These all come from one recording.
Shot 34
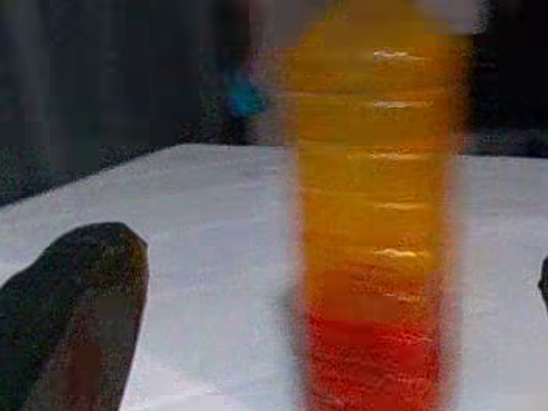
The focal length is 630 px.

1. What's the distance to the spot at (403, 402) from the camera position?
Close to 230 millimetres.
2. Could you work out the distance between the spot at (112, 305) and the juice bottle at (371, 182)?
Somewhere around 135 millimetres.
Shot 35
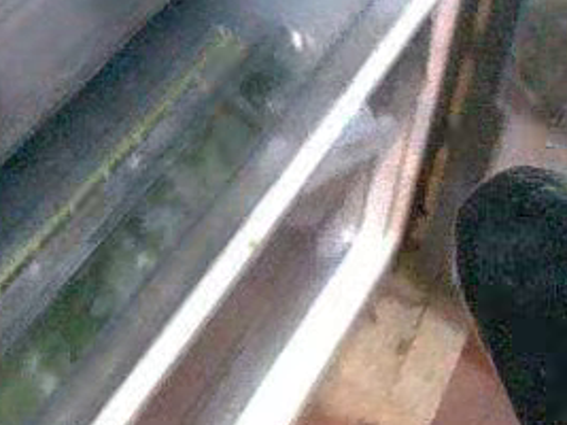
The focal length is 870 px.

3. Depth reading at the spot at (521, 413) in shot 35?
The camera is 93 millimetres from the spot at (521, 413) in shot 35.
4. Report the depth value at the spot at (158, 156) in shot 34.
Its depth is about 806 millimetres.
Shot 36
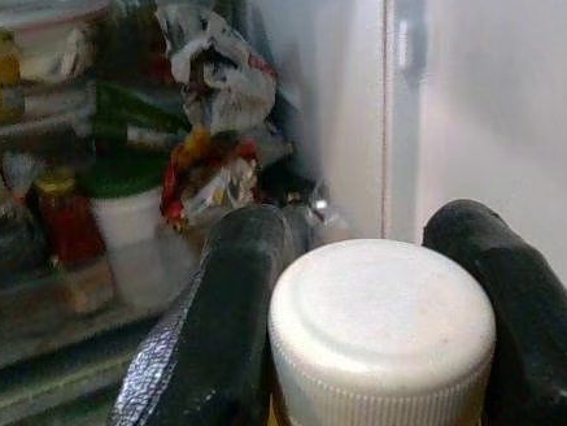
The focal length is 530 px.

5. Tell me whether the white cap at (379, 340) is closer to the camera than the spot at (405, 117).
yes
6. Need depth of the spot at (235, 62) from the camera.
About 547 millimetres from the camera.
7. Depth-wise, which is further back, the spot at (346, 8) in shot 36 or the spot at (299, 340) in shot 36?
The spot at (346, 8) in shot 36 is deeper.
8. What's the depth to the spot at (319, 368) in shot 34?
I'd say 242 millimetres.
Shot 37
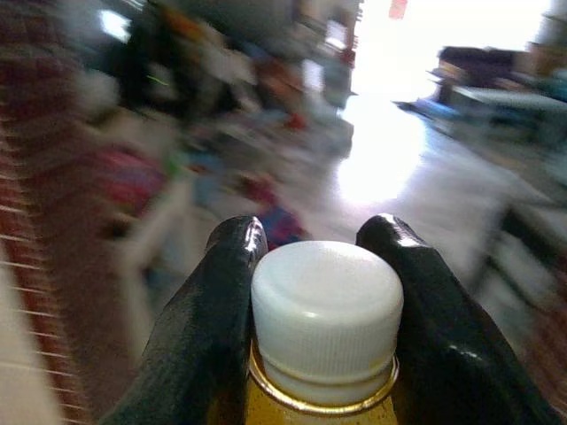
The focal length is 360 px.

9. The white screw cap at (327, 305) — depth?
I'd say 59 millimetres.
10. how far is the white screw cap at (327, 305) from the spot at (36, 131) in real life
They're about 542 millimetres apart.
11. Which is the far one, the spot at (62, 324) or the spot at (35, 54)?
That's the spot at (62, 324).
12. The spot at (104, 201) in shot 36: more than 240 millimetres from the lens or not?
yes
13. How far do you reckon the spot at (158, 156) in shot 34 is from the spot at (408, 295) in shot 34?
Around 627 millimetres, point to point.
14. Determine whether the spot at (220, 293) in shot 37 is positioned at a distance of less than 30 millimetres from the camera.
no
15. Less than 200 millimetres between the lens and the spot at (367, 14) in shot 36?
no
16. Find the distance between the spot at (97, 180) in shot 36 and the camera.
About 543 millimetres from the camera.
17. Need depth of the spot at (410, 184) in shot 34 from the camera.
205 millimetres.
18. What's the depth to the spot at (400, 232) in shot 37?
About 80 millimetres from the camera.
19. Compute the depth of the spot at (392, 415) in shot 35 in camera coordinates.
About 775 millimetres from the camera.
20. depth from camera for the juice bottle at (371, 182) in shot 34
207 millimetres from the camera.
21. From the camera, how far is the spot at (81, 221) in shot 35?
That's 424 millimetres.
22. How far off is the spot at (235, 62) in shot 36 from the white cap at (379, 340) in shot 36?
Somewhere around 519 millimetres.
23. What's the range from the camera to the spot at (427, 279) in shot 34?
Estimated at 217 millimetres.
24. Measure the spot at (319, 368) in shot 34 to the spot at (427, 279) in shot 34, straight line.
The distance is about 57 millimetres.
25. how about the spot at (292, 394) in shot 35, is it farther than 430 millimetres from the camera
yes
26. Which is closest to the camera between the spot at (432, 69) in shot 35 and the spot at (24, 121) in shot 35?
That would be the spot at (24, 121) in shot 35.
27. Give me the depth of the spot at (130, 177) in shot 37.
Looks like 892 millimetres.
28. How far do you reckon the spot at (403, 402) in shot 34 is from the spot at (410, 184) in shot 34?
It's about 83 millimetres.
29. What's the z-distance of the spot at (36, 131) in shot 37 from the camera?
472 millimetres from the camera.
